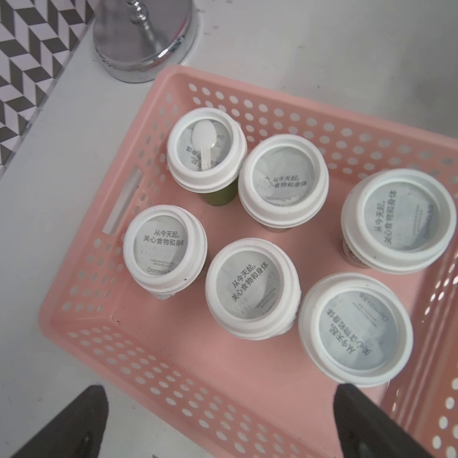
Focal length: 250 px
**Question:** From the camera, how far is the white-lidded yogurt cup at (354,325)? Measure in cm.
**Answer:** The depth is 17.8 centimetres.

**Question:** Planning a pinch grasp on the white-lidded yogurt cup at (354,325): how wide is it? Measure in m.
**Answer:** The white-lidded yogurt cup at (354,325): about 0.069 metres.

